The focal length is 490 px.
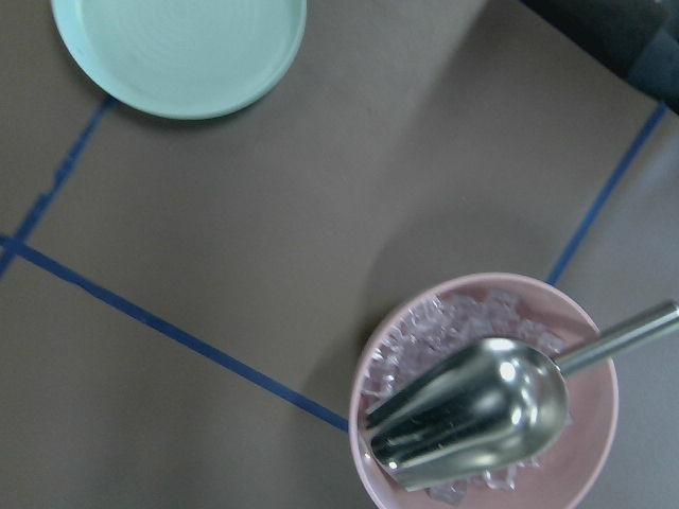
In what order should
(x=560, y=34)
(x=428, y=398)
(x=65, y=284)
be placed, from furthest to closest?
1. (x=560, y=34)
2. (x=65, y=284)
3. (x=428, y=398)

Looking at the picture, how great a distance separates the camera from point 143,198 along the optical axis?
388 millimetres

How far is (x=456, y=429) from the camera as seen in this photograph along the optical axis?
35.9 centimetres

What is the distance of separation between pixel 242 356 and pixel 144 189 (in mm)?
156

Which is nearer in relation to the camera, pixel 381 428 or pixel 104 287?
pixel 381 428

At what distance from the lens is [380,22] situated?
0.414 metres

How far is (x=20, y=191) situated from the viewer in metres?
0.372

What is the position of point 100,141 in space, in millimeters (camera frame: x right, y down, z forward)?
(-187, -87, 381)

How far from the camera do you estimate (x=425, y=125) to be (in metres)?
0.424

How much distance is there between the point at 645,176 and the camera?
18.21 inches

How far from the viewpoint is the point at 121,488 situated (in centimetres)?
39.5

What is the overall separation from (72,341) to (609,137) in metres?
0.497

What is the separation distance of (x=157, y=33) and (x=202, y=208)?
13.8cm

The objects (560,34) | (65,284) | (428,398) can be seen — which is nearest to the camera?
(428,398)

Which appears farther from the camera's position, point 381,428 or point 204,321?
point 204,321

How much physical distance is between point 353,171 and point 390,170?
0.106ft

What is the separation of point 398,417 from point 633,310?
0.880 ft

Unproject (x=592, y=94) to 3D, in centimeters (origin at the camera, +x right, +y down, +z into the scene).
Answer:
(23.1, -14.5, 44.9)

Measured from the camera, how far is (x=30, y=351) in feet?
1.243

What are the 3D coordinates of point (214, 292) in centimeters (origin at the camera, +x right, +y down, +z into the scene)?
(-10.3, 3.2, 40.0)

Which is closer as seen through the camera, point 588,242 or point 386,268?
point 386,268

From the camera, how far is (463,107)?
0.429m

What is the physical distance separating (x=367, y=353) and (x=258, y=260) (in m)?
0.124
